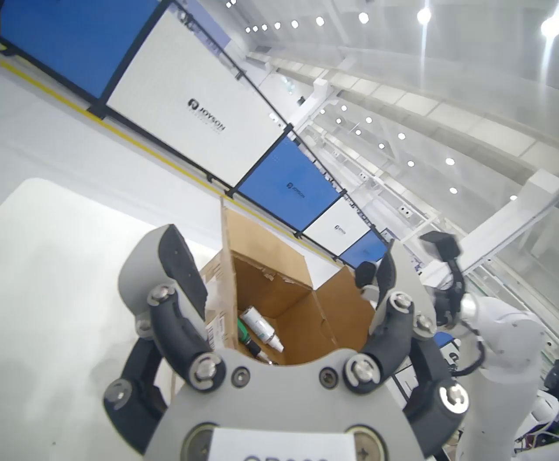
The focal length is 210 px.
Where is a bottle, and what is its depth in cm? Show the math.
Position in the image: (262, 327)
Endpoints: (245, 310), (282, 351)
Apparent size = √((282 - 245)² + (351 - 310)²) = 55 px
True size ≈ 14.4 cm
Depth = focal length · true size / apparent size = 210 · 14.4 / 55 = 55.0 cm
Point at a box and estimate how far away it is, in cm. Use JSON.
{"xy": [270, 280], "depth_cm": 49.8}
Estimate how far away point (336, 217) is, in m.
3.701
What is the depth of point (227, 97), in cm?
200.9
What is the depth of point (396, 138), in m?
6.621
